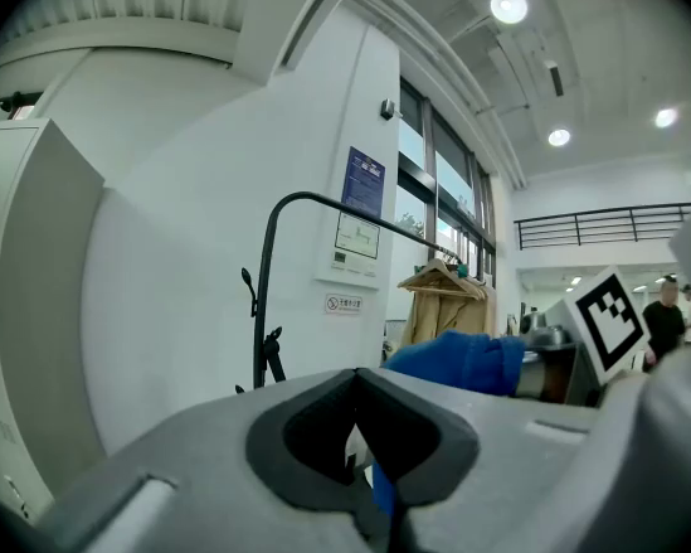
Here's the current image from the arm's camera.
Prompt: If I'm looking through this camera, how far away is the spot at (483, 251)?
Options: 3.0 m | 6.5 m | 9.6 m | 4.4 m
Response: 3.0 m

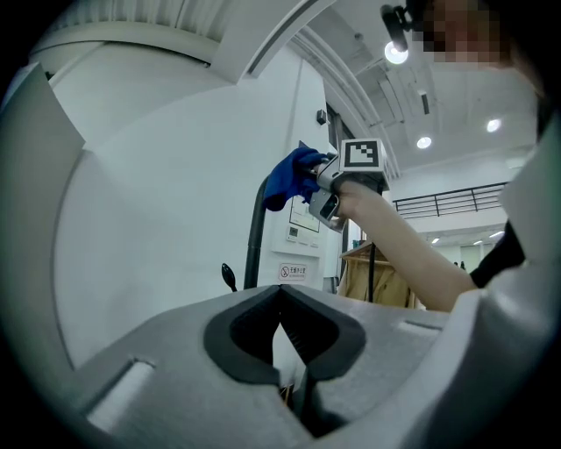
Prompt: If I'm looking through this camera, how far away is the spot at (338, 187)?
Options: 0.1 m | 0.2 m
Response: 0.2 m

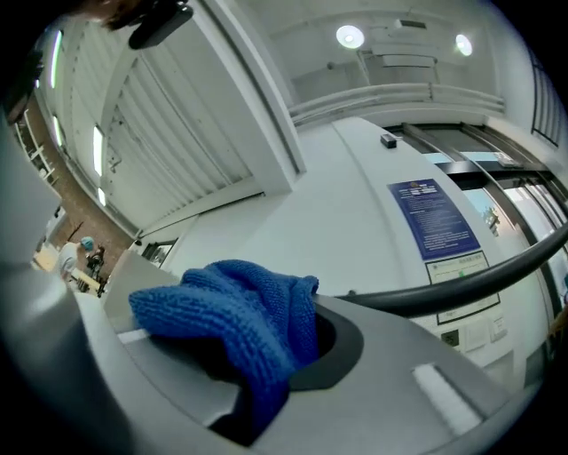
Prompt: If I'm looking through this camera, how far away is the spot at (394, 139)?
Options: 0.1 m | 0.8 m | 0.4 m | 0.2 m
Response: 0.8 m

